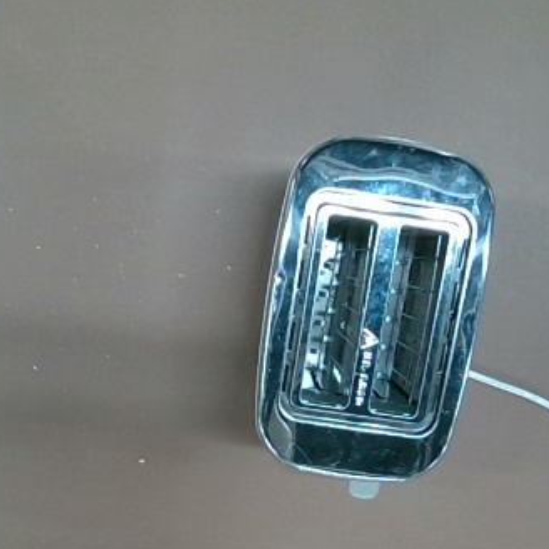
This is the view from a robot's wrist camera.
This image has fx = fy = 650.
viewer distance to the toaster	18.1 inches.
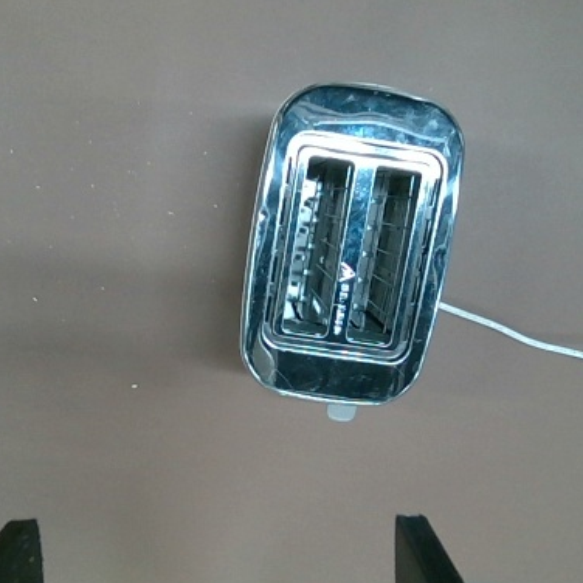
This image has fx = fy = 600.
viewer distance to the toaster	18.0 inches.
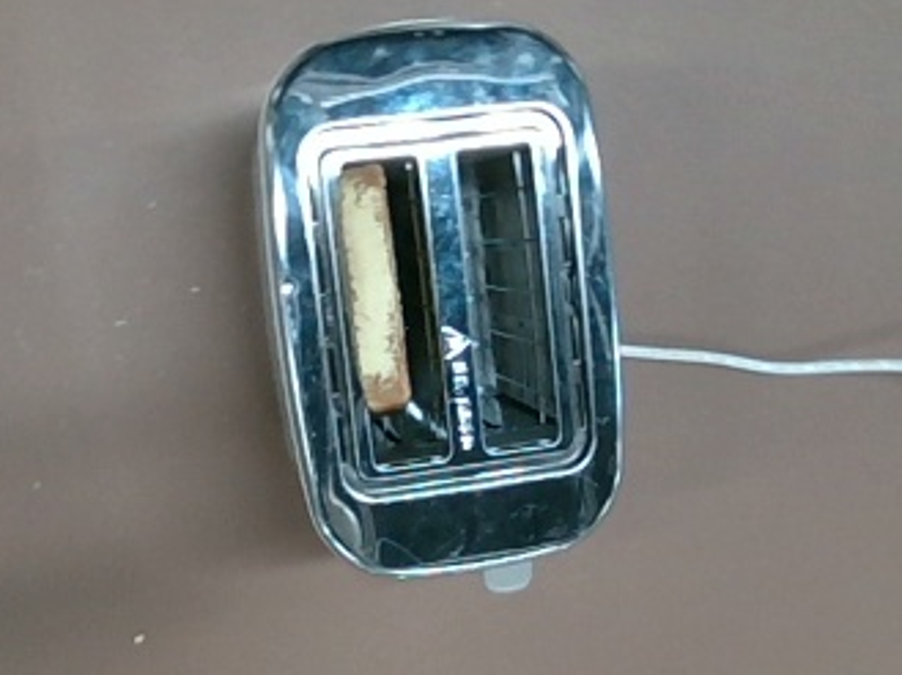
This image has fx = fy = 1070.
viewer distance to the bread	18.4 inches.
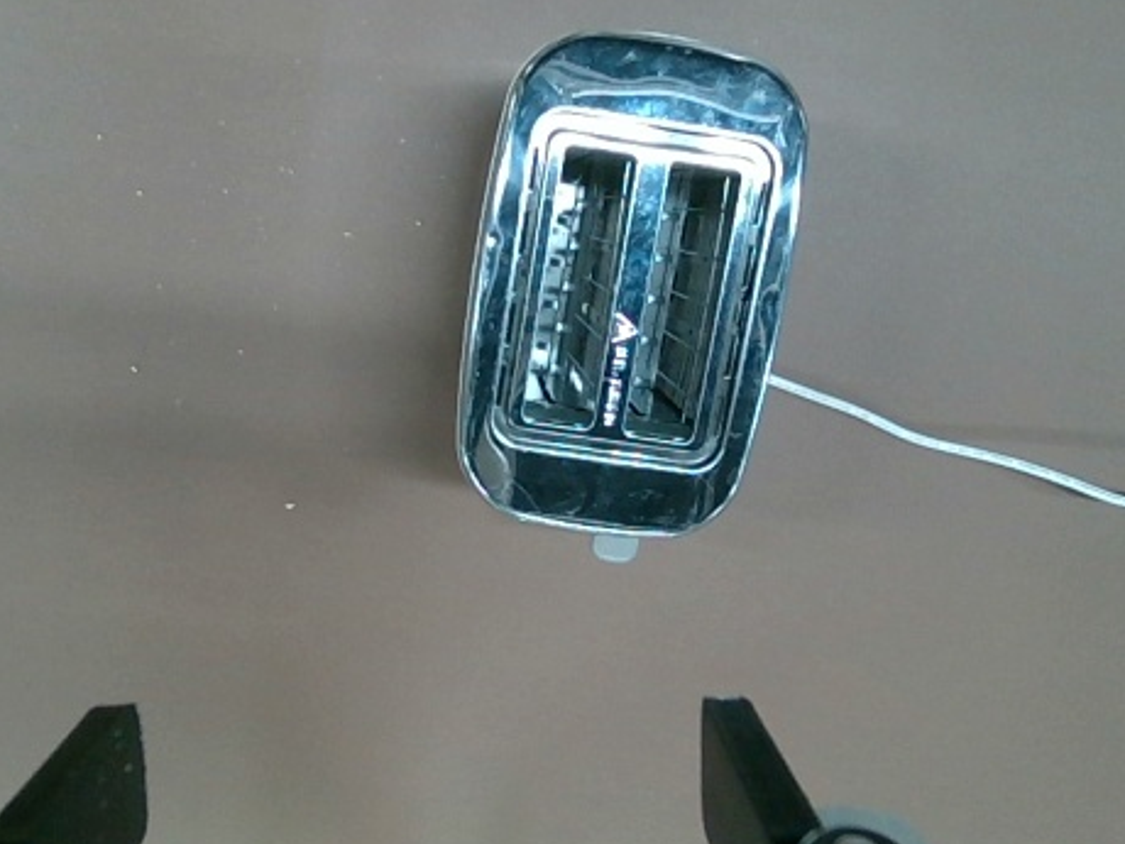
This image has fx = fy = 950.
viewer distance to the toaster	18.1 inches.
